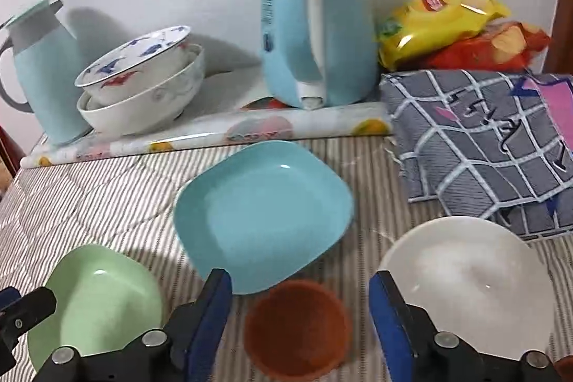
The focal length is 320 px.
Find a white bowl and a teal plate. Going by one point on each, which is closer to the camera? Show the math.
White bowl: at (156, 106), depth: about 34.3 cm
Teal plate: at (266, 210), depth: about 29.0 cm
Depths: 29.0 < 34.3
Answer: teal plate
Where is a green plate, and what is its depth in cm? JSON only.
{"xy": [109, 302], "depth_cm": 23.9}
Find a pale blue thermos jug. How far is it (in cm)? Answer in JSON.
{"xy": [48, 59], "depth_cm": 33.8}
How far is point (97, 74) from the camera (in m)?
0.39
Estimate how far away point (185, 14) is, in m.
0.41
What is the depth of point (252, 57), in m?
0.48
